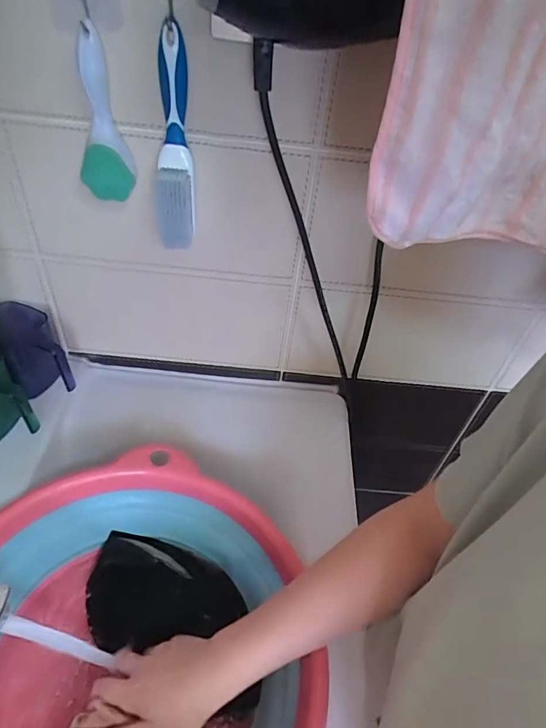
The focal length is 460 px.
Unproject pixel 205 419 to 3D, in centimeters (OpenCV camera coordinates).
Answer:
(-8.9, 7.3, 60.2)

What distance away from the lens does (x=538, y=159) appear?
0.30 metres

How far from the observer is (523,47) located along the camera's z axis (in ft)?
0.76

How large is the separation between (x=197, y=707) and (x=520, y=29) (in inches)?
19.51

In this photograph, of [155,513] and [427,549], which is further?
[155,513]

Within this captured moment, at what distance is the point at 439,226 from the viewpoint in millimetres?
318

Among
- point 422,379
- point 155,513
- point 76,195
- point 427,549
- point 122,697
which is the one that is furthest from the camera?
point 422,379

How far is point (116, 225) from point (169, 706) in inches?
18.12

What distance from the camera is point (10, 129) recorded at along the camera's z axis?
437mm

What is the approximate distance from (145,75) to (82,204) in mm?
152

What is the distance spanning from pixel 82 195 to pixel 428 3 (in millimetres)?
381

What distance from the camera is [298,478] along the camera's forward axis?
0.57 metres

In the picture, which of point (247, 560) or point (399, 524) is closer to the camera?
point (399, 524)

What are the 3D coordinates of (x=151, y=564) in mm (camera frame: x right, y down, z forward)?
(-140, 231, 526)

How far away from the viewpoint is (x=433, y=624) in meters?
0.29

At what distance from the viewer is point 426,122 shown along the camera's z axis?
0.25m

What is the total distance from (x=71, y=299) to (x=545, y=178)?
51.5 centimetres

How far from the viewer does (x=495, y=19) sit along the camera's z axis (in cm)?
21.5

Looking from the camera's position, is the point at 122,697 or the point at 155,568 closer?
the point at 122,697

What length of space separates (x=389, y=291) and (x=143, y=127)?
12.41 inches

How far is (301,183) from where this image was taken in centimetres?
47.4

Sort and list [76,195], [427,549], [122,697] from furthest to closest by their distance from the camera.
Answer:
1. [76,195]
2. [122,697]
3. [427,549]

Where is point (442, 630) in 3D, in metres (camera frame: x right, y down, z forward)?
(0.103, 0.163, 0.280)
